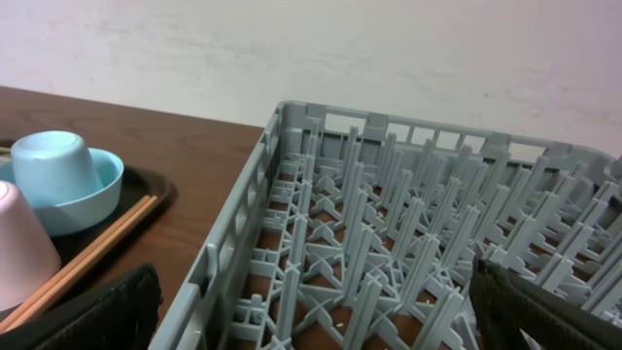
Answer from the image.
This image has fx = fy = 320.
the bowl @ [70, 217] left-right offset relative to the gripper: 9 in left
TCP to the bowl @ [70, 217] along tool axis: 7 in
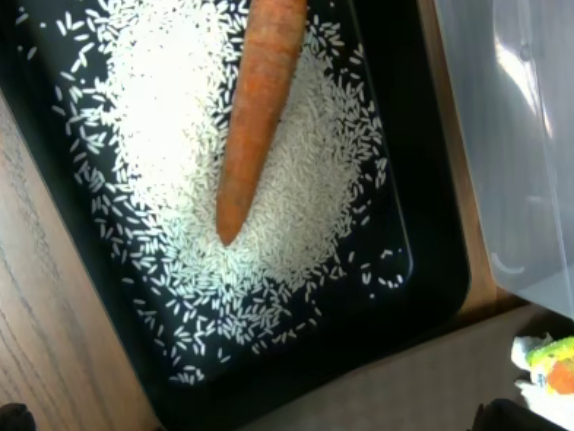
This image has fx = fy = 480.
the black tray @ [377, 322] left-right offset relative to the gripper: 3 in right
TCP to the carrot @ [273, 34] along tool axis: 7 in
